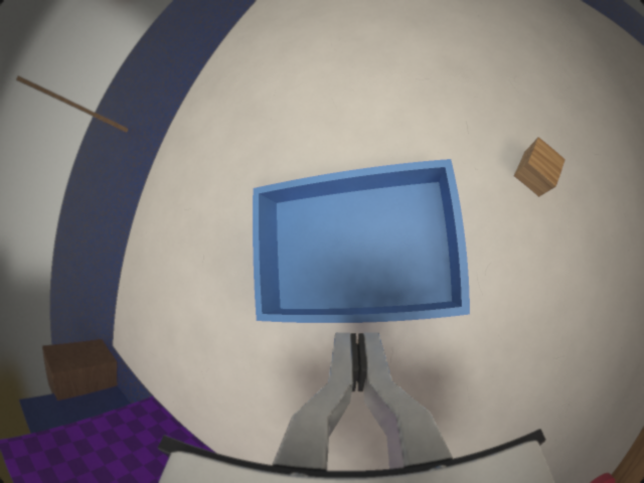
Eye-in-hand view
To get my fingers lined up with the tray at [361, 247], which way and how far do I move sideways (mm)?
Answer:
Right: 10 millimeters.
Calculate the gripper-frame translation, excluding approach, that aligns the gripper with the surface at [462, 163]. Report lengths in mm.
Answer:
Right: 97 millimeters / up: 80 millimeters.
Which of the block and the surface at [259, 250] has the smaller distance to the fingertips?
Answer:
The surface at [259, 250].
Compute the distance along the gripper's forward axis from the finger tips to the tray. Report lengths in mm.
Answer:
~100 millimeters.
